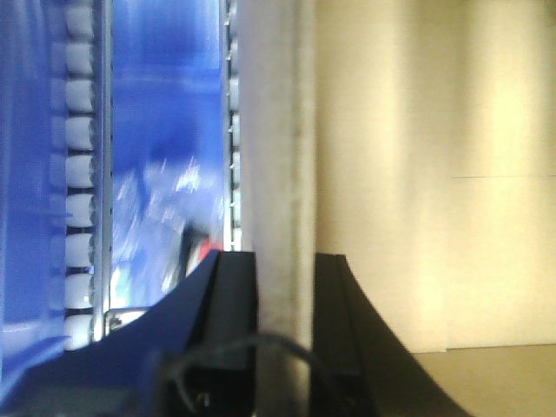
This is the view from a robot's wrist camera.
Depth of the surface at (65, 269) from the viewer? 395mm.
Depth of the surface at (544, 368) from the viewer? 287mm.
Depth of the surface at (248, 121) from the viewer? 106mm.
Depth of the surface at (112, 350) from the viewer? 71mm.
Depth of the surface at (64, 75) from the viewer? 392mm.
